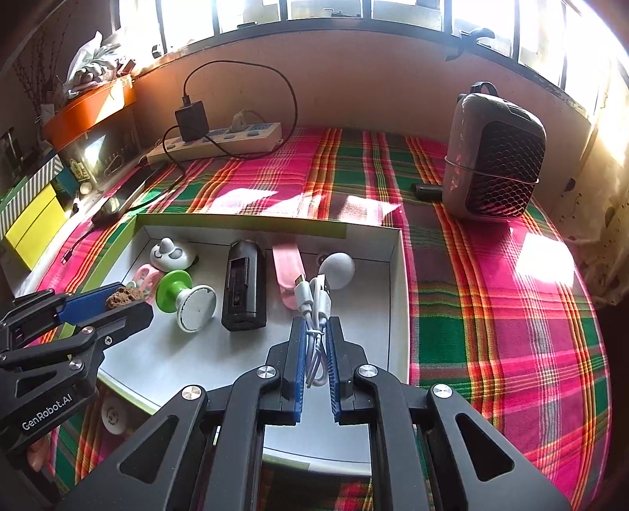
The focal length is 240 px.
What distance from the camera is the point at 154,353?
0.137 m

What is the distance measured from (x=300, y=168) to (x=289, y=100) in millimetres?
198

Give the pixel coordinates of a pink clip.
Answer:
[289, 267]

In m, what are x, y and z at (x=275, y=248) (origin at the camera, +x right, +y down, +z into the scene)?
(-0.026, -0.011, 0.168)

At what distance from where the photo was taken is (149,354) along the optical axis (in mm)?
137

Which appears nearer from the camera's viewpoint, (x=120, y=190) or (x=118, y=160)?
(x=120, y=190)

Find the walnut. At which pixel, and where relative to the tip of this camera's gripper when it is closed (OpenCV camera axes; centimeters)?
[122, 298], offset (-12.0, -1.5, -1.4)

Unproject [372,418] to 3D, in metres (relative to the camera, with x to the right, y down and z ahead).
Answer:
(0.019, 0.048, 0.062)

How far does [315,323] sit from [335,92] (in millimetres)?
401

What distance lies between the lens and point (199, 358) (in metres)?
0.138

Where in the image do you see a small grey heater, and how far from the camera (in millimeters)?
[495, 157], 151 millimeters

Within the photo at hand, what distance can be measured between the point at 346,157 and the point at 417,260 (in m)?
0.193

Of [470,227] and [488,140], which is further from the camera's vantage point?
[470,227]

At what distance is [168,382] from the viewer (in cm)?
12.5

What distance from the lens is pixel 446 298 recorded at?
0.159m

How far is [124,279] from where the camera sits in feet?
0.590

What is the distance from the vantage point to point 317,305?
0.396 feet

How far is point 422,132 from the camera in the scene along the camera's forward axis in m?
0.361

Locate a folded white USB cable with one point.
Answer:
(315, 299)

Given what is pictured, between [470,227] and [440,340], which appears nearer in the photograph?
[440,340]

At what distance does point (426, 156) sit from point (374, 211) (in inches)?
7.42
